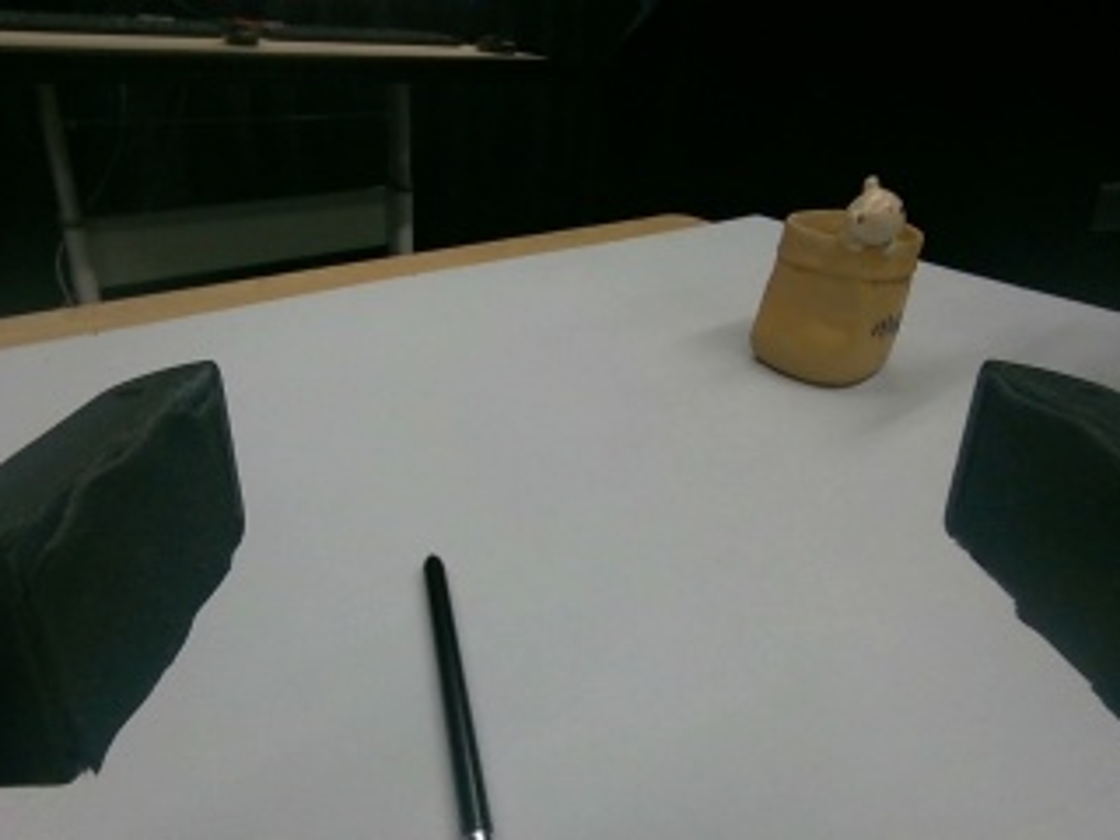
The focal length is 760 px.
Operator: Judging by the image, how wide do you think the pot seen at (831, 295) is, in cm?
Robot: 6.9 centimetres
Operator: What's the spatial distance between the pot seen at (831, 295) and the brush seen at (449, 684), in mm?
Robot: 287 millimetres
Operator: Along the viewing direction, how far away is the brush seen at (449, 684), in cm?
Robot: 21.2 centimetres
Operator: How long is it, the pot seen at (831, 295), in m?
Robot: 0.108 metres
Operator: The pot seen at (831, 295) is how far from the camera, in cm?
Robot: 39.1 centimetres
